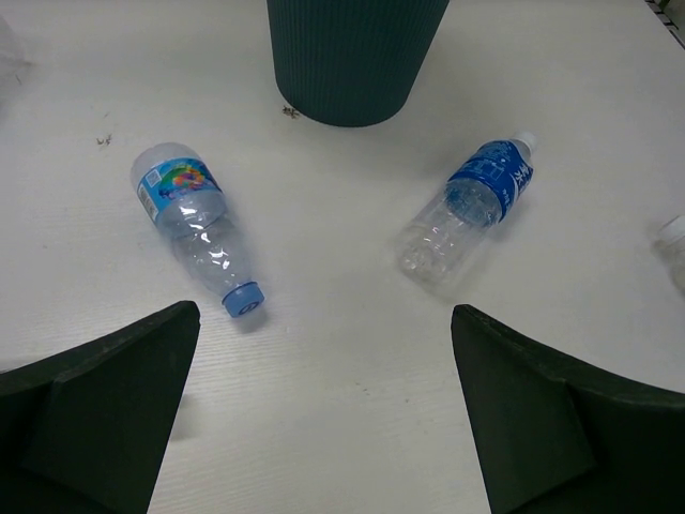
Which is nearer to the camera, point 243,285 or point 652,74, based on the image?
point 243,285

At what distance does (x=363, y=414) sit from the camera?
0.338 meters

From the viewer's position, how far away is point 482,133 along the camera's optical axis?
0.501 metres

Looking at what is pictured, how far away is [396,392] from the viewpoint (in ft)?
1.146

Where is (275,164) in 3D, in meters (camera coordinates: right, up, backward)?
(-0.067, 0.105, -0.443)

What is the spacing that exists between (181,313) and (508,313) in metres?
0.336

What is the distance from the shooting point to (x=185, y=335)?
13.9cm

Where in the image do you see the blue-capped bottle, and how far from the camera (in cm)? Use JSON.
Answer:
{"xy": [199, 221], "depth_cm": 34.3}

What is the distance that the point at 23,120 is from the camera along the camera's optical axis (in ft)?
1.419

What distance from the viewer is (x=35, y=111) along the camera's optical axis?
17.30 inches

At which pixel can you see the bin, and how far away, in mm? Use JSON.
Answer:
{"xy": [352, 54], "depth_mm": 387}

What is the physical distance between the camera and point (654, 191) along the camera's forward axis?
490mm

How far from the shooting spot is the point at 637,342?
1.300ft

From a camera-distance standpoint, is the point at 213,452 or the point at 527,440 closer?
the point at 527,440

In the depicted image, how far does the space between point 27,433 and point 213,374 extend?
0.918ft

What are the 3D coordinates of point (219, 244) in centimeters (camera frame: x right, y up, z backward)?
(-9.8, 1.6, -34.5)

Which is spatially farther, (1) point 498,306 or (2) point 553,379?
(1) point 498,306

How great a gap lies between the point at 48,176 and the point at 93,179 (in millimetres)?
43

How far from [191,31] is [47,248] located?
0.329 metres
